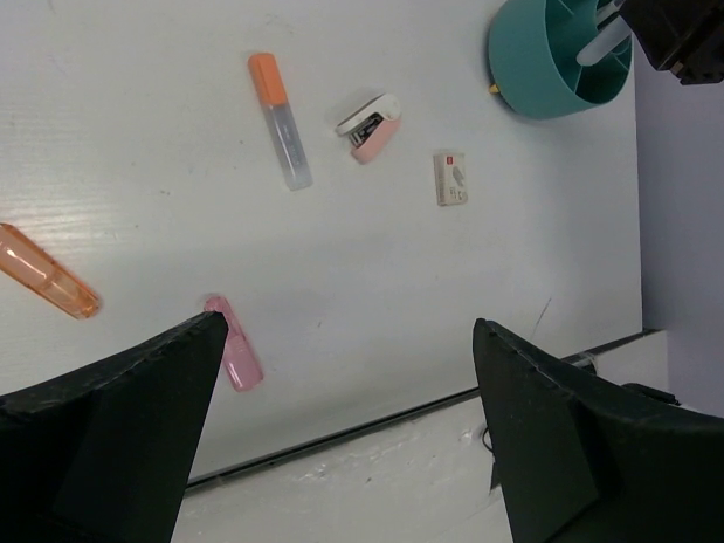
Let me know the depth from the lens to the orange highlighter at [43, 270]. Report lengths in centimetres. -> Judging by eye, the orange highlighter at [43, 270] is 32.1 cm from the camera.
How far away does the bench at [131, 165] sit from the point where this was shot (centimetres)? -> The bench at [131, 165] lies at roughly 35.5 cm from the camera.
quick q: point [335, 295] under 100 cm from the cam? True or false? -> True.
